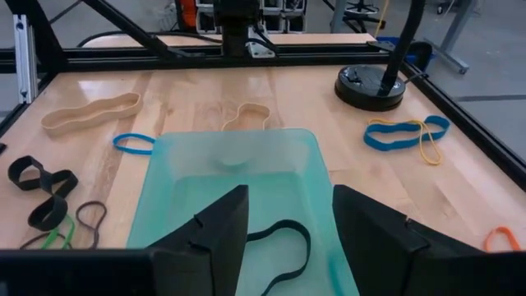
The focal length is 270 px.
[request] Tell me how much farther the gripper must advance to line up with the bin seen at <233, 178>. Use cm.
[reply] 21.7
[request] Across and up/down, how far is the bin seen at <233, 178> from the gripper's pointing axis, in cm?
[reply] 5.2 to the left and 10.1 down
